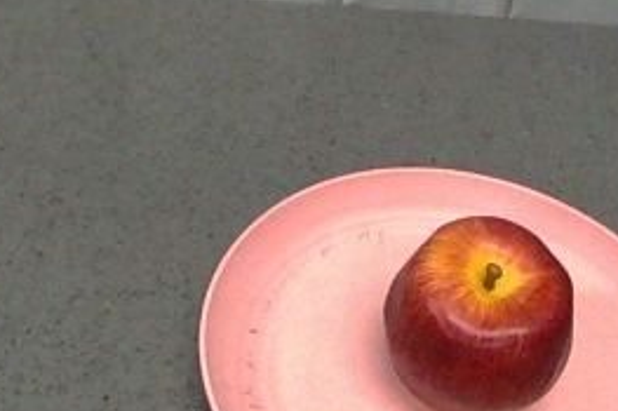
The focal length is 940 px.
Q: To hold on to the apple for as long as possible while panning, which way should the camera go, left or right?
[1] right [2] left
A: [1] right
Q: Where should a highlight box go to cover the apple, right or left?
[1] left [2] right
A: [2] right
